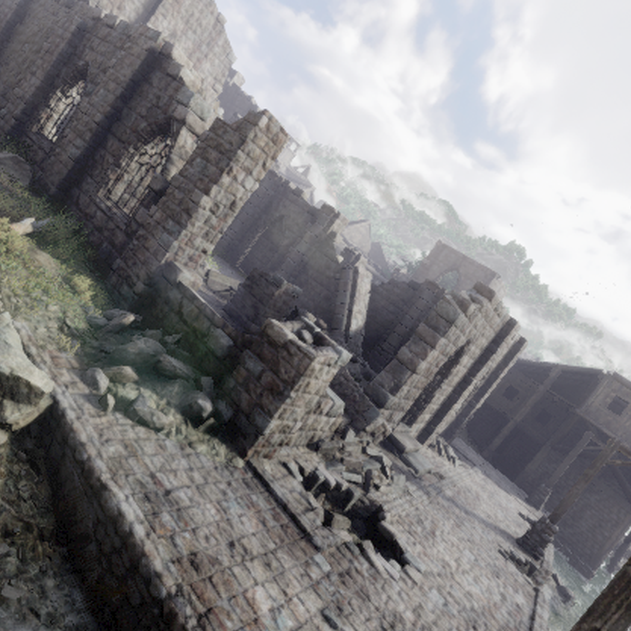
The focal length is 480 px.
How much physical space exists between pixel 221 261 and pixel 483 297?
14.9 metres

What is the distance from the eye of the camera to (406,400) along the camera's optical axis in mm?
16988

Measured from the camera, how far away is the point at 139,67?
1322 centimetres

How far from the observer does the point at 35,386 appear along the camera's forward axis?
6312 millimetres

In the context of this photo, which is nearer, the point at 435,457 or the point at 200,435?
the point at 200,435

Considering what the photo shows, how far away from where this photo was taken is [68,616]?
18.7 feet

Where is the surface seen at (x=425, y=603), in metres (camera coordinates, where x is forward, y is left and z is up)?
(9.88, -1.93, -5.17)

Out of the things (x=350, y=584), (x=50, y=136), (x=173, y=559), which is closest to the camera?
(x=173, y=559)

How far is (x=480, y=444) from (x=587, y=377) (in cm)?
875

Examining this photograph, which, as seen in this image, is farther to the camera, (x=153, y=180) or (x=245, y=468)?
(x=153, y=180)

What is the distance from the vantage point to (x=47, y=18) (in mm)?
16817

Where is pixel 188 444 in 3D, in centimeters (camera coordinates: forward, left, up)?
(862, 228, -220)

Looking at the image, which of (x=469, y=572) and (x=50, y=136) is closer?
(x=469, y=572)

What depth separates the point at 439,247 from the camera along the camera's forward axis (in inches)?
1807

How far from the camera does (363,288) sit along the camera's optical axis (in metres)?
25.3

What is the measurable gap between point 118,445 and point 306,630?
3.50 meters

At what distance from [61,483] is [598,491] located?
3293cm

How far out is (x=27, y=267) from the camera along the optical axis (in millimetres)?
9420

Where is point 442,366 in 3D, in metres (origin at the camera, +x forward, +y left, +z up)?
(17.79, -4.28, -1.64)

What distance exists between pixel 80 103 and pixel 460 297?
1392 cm

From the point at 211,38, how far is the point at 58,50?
1195 cm

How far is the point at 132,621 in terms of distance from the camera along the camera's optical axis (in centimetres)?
561

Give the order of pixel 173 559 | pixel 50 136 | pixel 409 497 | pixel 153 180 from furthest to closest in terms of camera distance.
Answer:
pixel 50 136, pixel 409 497, pixel 153 180, pixel 173 559
